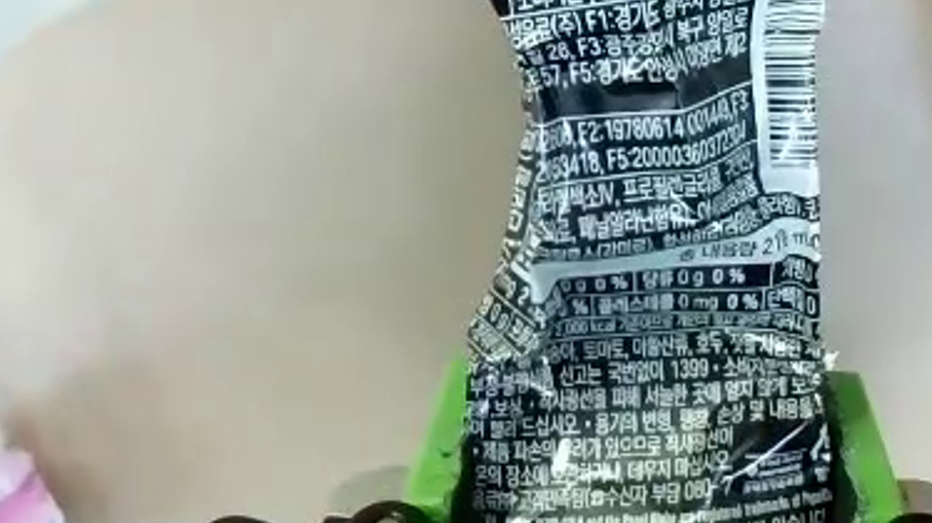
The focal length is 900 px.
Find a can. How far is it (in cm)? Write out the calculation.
Position in the image: (649, 432)
Opposite edges: (507, 231), (818, 221)
Size in the image = sqrt((818 - 507)^2 + (231 - 221)^2) = 311 px
Physical size ≈ 4.2 cm
Depth = focal length * physical size / size in the image = 900 * 4.2 / 311 = 12.2 cm
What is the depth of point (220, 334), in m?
0.175
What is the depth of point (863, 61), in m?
0.162
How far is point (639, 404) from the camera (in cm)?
11.4
